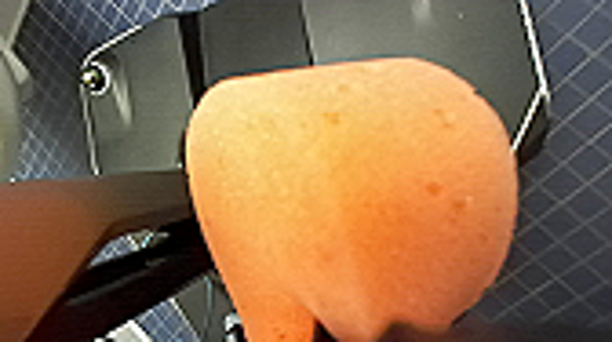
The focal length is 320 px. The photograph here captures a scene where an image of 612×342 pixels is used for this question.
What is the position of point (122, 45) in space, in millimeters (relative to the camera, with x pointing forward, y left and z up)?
(515, 285, 209)

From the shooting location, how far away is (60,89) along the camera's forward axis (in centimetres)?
93.3

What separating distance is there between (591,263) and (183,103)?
0.760m

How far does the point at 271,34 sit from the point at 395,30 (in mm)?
182

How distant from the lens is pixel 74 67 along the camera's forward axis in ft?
2.954

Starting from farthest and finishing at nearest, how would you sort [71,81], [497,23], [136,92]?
[71,81]
[136,92]
[497,23]

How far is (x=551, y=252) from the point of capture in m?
0.587

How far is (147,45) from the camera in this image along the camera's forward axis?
0.496 meters

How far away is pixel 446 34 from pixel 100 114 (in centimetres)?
53.4

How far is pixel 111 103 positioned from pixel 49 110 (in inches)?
24.83

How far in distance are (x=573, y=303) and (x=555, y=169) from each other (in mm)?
261

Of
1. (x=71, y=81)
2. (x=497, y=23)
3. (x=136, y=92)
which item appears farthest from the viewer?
(x=71, y=81)

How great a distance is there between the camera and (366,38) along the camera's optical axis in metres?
0.378

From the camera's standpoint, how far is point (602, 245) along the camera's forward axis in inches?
22.22

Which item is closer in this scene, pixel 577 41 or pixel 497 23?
pixel 497 23

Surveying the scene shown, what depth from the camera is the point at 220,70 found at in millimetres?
492

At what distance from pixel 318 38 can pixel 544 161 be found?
472 mm

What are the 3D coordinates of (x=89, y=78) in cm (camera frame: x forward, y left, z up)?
(51.3, 33.7, 15.5)

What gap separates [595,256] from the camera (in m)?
0.570

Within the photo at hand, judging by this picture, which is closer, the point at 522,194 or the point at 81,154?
the point at 522,194

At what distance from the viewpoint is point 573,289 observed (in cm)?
58.7

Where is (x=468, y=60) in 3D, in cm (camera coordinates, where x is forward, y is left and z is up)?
(34.4, -18.5, 12.4)

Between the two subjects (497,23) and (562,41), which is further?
(562,41)
